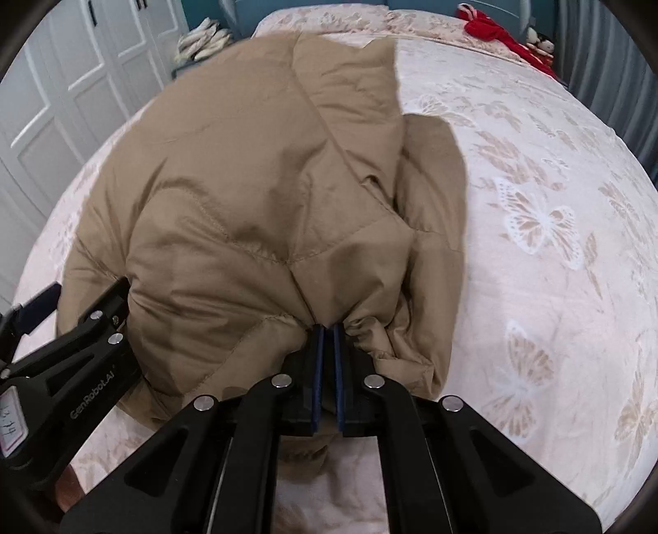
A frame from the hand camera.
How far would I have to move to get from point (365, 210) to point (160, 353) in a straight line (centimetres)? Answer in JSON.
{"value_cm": 11.0}
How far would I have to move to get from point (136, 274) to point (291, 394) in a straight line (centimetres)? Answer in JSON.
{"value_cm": 8.4}
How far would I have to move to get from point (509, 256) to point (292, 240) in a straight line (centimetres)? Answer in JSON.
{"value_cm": 16.0}
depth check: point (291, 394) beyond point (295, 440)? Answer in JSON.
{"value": false}
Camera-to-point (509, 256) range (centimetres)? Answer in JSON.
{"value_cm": 15.6}
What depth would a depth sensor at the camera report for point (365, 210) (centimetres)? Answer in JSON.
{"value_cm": 10.4}
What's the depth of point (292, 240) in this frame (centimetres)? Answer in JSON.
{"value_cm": 10.4}
